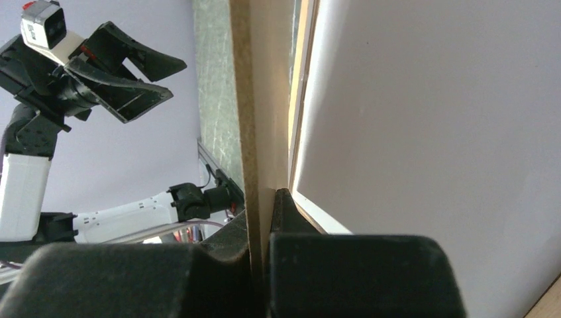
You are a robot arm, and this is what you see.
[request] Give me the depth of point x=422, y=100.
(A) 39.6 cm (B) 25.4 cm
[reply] B
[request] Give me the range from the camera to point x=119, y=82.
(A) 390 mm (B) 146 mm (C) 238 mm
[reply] A
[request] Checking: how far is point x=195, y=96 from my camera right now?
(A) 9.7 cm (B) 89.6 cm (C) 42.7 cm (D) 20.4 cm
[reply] B
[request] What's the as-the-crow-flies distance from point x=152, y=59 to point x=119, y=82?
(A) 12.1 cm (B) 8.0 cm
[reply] B
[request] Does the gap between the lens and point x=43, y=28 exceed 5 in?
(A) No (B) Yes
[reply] B
